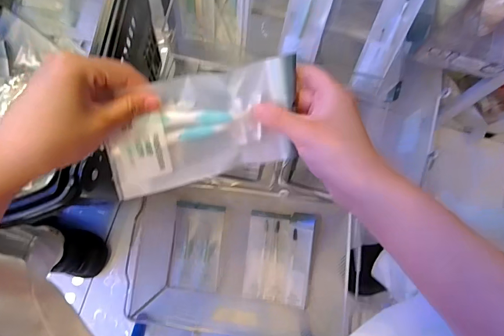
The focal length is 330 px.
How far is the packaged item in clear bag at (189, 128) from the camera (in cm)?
28.1
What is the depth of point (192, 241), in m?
0.69
